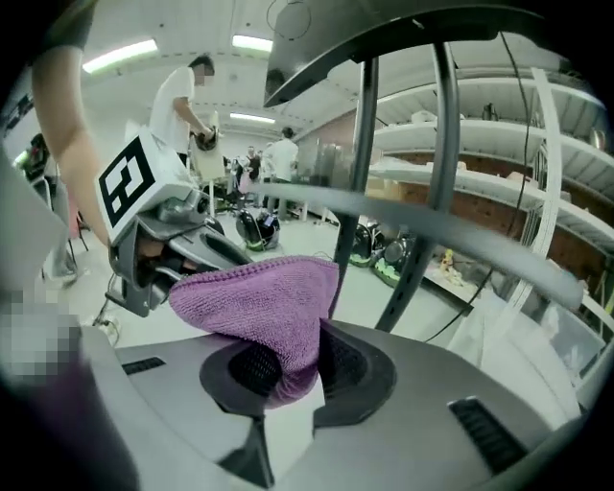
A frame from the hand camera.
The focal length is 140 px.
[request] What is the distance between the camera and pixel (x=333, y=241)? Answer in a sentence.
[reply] In camera coordinates, pixel (x=333, y=241) has a depth of 6.7 feet.
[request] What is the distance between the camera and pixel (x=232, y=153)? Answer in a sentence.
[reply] In camera coordinates, pixel (x=232, y=153) has a depth of 14.7 feet.
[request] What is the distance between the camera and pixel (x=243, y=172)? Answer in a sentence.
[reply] In camera coordinates, pixel (x=243, y=172) has a depth of 8.6 feet.
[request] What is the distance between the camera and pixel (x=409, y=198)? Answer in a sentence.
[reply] In camera coordinates, pixel (x=409, y=198) has a depth of 5.4 feet.
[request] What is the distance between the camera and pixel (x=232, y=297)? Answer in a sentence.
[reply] In camera coordinates, pixel (x=232, y=297) has a depth of 0.2 feet.
